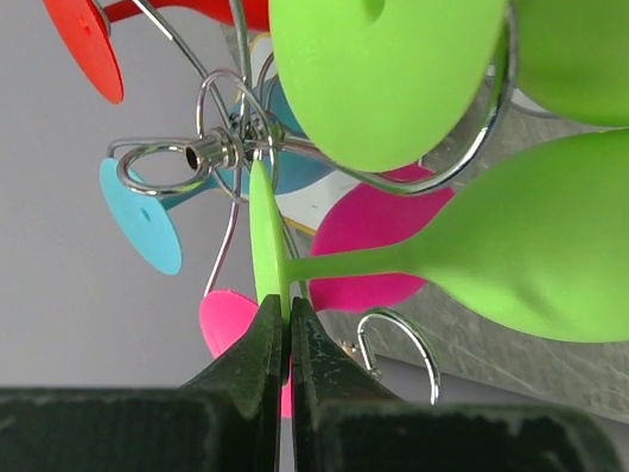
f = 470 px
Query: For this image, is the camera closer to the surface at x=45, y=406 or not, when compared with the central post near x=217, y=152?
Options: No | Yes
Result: Yes
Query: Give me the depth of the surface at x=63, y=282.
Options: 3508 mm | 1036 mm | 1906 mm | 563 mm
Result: 563 mm
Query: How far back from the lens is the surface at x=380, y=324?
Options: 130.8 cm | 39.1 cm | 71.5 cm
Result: 71.5 cm
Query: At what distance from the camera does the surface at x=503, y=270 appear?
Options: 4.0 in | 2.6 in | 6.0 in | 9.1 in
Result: 6.0 in
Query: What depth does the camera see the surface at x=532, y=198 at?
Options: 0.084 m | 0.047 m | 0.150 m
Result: 0.150 m
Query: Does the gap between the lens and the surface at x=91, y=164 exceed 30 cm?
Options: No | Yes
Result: Yes
